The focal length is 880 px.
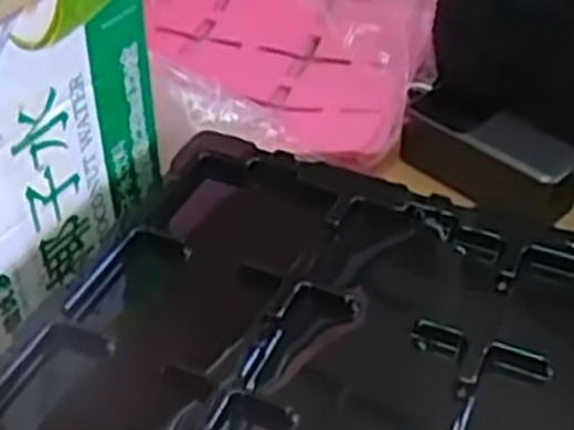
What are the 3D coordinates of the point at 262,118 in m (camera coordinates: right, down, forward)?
(-0.018, -0.069, 0.633)

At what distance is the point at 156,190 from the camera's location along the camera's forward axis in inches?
23.16

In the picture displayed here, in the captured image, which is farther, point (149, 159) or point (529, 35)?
point (529, 35)

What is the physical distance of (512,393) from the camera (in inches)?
17.85

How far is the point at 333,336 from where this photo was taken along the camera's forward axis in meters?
0.479

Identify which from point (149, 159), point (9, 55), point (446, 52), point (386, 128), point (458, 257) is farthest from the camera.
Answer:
point (446, 52)

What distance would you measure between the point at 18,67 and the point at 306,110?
1.022 feet

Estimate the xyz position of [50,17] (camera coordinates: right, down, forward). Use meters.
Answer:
(-0.124, -0.103, 0.461)

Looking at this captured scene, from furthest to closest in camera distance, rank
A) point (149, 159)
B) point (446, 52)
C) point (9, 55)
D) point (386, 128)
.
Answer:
1. point (446, 52)
2. point (386, 128)
3. point (149, 159)
4. point (9, 55)

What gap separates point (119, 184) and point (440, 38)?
0.321m

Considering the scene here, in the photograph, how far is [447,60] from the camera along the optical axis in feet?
2.480

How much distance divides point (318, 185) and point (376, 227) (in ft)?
0.147

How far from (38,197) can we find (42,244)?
32 mm

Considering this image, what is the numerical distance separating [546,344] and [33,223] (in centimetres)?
29.4

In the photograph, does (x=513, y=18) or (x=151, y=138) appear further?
(x=513, y=18)

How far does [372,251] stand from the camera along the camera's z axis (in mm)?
533

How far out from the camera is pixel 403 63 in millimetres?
721

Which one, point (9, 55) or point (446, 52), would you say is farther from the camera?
point (446, 52)

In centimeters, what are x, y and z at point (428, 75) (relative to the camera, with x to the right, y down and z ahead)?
(12.0, -11.8, 75.2)

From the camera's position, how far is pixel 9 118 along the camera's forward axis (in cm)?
46.4

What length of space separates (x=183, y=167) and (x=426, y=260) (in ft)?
0.539

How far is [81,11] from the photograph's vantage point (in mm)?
484

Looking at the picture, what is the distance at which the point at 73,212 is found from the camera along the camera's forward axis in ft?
1.776
